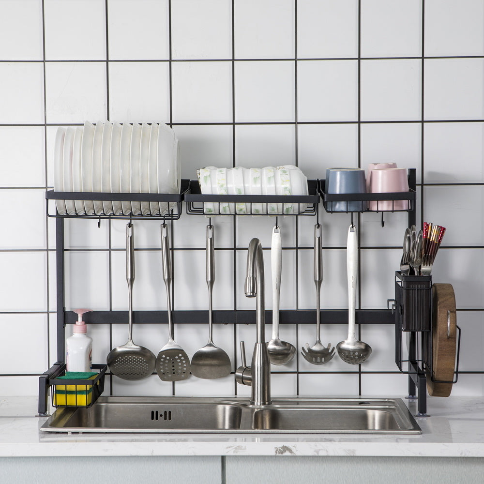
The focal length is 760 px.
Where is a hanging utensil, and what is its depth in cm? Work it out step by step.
Pixel: (171, 350)
Edges: (163, 222), (173, 381)
Size in pixels = √((173 − 163)² + (381 − 222)²) = 159 px
Real size ≈ 36.9 cm
Depth = focal length × real size ÷ size in pixels = 760 × 36.9 ÷ 159 = 176.4 cm
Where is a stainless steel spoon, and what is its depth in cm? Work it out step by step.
Pixel: (131, 352)
Edges: (129, 223), (131, 378)
Size in pixels = √((131 − 129)² + (378 − 223)²) = 155 px
Real size ≈ 36.1 cm
Depth = focal length × real size ÷ size in pixels = 760 × 36.1 ÷ 155 = 177.0 cm
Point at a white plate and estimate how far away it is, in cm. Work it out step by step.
Pixel: (106, 166)
Edges: (106, 122), (106, 214)
Size in pixels = 214 − 122 = 92 px
Real size ≈ 19.9 cm
Depth = focal length × real size ÷ size in pixels = 760 × 19.9 ÷ 92 = 164.4 cm
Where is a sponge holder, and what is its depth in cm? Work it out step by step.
Pixel: (73, 387)
Edges: (39, 384), (103, 387)
Size in pixels = √((103 − 39)² + (387 − 384)²) = 64 px
Real size ≈ 13.9 cm
Depth = focal length × real size ÷ size in pixels = 760 × 13.9 ÷ 64 = 165.1 cm
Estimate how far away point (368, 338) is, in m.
1.793
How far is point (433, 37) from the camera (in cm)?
176.5
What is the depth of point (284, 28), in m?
1.771
